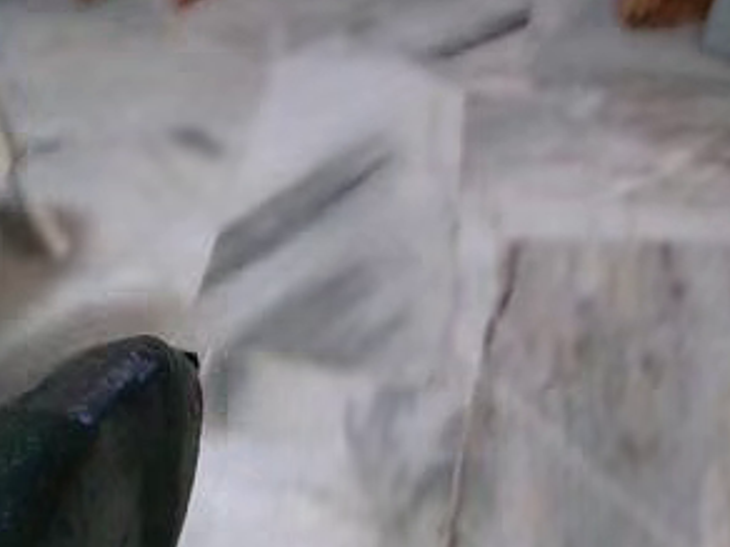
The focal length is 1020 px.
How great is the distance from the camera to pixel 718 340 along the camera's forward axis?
3.723 feet

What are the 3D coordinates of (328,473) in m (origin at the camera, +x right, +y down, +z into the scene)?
(-0.037, 0.209, 1.057)

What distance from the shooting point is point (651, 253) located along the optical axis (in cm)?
124.9

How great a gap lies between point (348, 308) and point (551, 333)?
245mm

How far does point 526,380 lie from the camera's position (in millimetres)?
1121

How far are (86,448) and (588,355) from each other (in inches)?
43.34

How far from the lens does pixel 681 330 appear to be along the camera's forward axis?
1150 millimetres

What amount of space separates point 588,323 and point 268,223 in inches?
17.73

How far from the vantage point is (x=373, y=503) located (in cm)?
102.5

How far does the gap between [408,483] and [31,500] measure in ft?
3.26

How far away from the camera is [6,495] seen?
0.223 ft

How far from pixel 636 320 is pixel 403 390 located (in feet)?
0.94

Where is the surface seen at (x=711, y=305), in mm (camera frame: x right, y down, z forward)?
(408, 39, 1175)

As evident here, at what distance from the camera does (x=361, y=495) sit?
103.2 cm

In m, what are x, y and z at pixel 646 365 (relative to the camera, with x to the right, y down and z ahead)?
(0.314, 0.104, 1.118)

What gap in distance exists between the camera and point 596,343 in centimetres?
115.1

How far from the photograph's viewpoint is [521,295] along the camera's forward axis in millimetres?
1221
